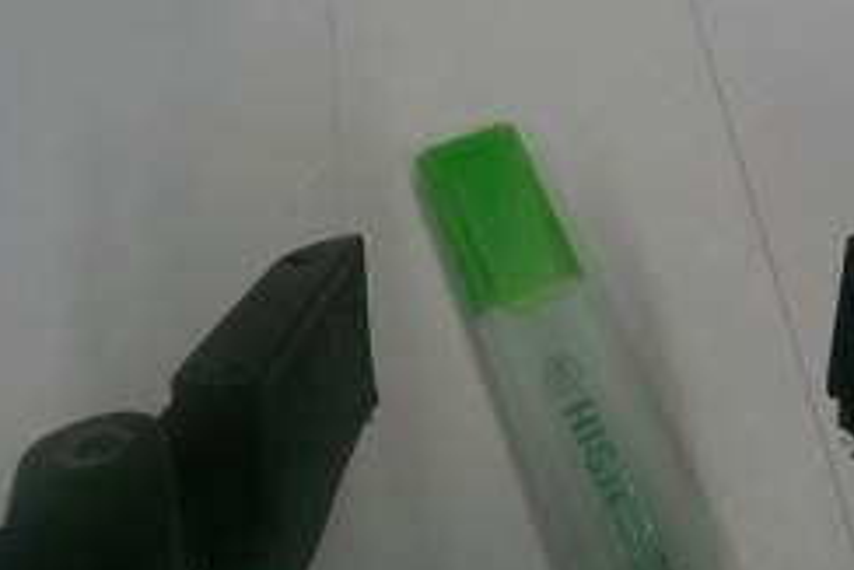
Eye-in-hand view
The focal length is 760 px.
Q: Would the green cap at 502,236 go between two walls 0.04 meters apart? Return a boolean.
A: True
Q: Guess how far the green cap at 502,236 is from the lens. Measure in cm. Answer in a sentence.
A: The green cap at 502,236 is at a depth of 15.1 centimeters.
